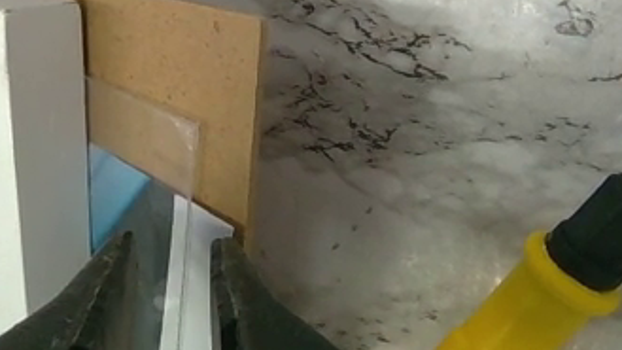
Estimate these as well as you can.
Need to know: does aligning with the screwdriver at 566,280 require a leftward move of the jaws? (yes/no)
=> No.
